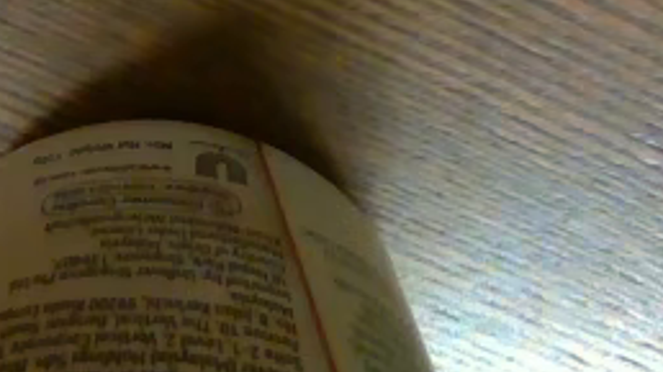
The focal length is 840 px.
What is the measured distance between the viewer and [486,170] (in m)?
0.110

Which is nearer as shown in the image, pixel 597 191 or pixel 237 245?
pixel 237 245

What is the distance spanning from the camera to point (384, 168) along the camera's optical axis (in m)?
0.108

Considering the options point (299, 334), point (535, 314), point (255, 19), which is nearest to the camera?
point (299, 334)

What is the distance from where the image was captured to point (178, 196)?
0.273 feet

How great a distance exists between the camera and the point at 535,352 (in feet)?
0.410

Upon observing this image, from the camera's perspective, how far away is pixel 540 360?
0.414ft

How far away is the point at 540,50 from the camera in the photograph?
10.2 cm

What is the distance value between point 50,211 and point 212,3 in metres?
0.030

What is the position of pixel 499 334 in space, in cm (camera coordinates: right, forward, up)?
(2.3, 12.3, -2.1)

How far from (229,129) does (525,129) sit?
36 millimetres

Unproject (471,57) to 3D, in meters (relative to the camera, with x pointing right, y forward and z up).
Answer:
(0.016, 0.102, 0.015)

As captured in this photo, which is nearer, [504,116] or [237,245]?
[237,245]

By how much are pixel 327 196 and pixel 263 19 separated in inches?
0.85

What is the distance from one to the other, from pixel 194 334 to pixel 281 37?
42mm

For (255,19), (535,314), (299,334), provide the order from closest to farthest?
(299,334) → (255,19) → (535,314)

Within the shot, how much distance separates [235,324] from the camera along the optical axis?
2.78 inches

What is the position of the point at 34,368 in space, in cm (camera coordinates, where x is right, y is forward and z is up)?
(-2.4, 6.4, -1.5)

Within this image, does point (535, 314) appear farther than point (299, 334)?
Yes

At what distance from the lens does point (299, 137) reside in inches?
4.09

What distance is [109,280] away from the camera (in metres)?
0.072

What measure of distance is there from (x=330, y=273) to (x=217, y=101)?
29 millimetres

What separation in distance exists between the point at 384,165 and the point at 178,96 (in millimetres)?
27
